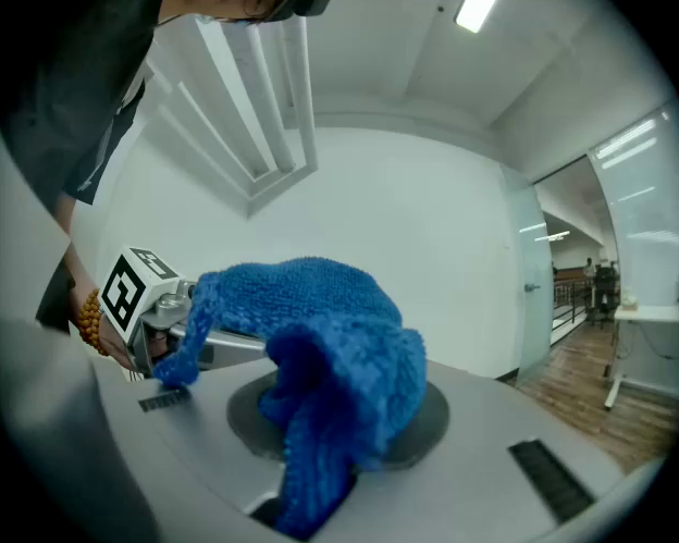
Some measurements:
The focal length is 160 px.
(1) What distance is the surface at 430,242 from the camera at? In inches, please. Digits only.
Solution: 44.7
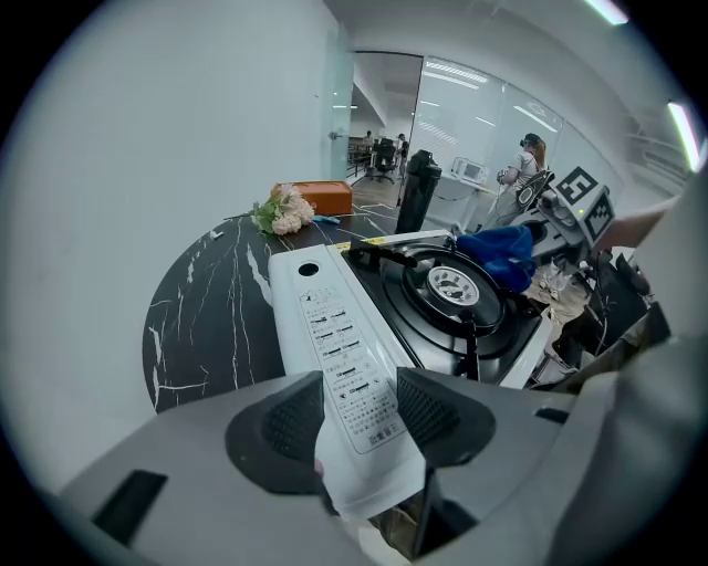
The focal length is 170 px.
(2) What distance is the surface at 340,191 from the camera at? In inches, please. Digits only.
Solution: 18.7
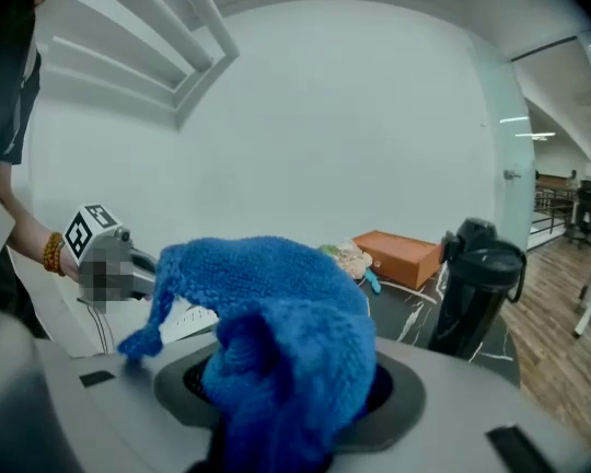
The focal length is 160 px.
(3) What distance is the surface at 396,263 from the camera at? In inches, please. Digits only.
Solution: 15.3
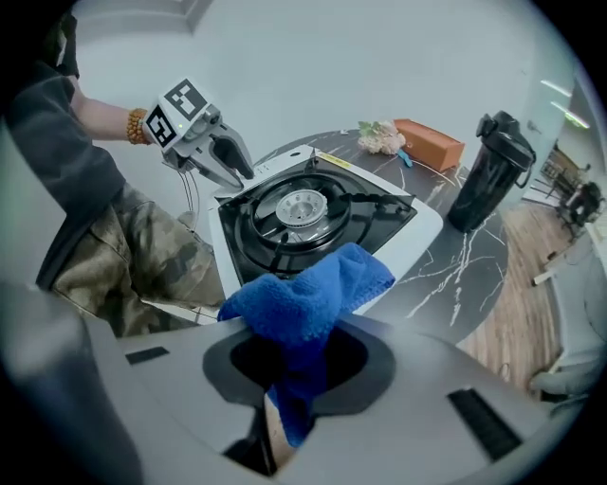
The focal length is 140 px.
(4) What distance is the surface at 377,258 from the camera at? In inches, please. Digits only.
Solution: 5.2
